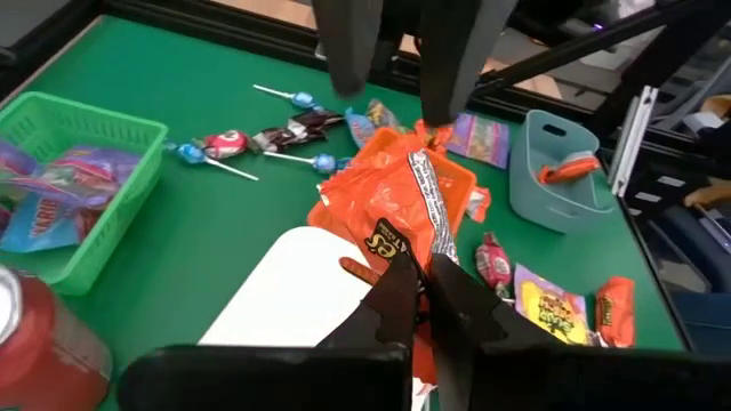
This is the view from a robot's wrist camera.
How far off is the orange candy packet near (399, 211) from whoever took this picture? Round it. Roughly 0.11 meters
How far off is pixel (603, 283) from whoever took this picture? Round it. Roughly 0.41 meters
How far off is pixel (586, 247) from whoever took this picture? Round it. Roughly 0.44 meters
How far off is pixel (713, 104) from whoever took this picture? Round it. Roughly 0.88 meters
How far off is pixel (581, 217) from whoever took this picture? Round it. Roughly 0.40 meters
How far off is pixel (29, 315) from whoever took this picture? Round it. Roughly 0.16 meters
